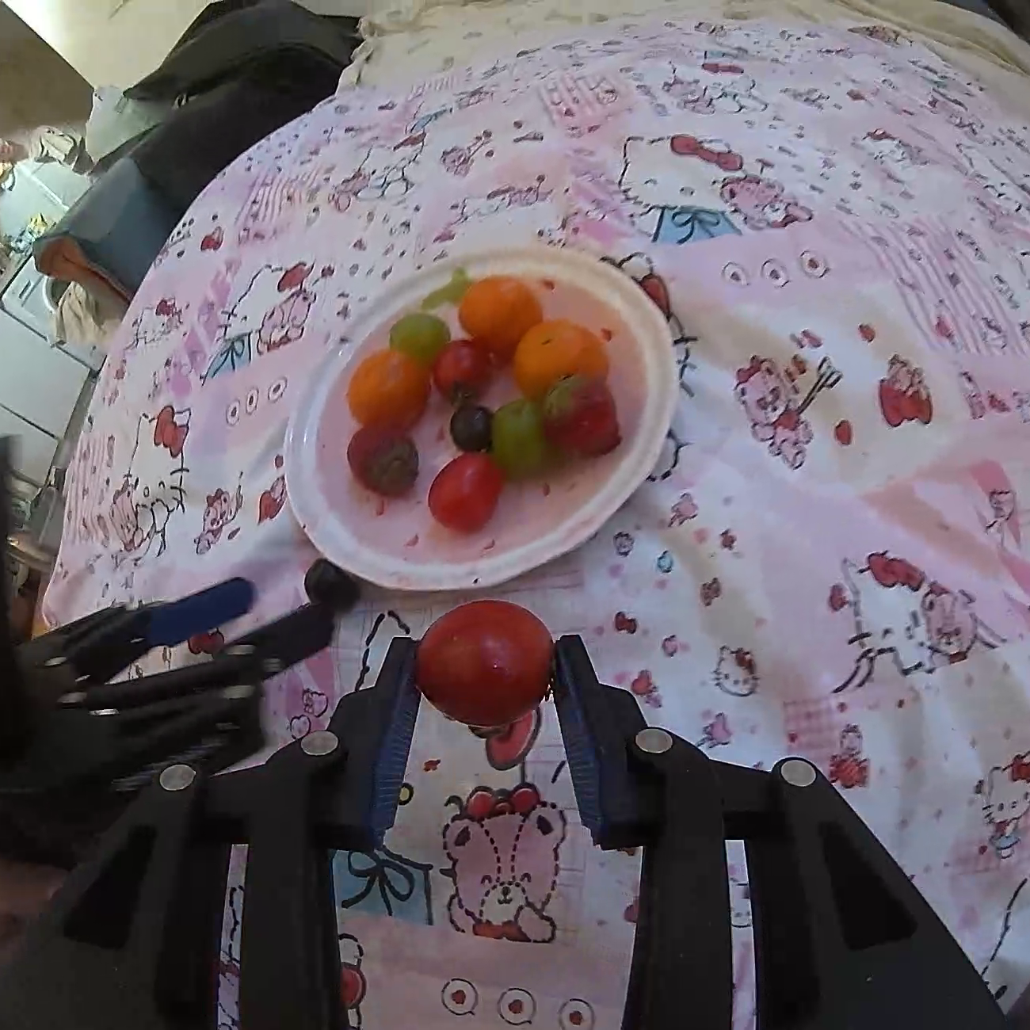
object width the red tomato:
3cm
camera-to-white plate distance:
18cm
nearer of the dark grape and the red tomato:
The red tomato
